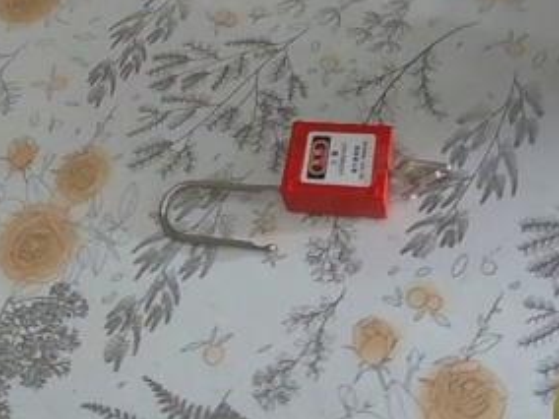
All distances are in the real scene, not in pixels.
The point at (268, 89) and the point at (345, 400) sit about 16 cm from each other.
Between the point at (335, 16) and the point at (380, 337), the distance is 18 cm.
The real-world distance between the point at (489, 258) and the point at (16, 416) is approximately 21 cm.
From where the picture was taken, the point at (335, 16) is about 41 cm away.
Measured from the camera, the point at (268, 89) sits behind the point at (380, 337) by 7 cm.
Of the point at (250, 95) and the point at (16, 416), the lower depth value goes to the point at (16, 416).
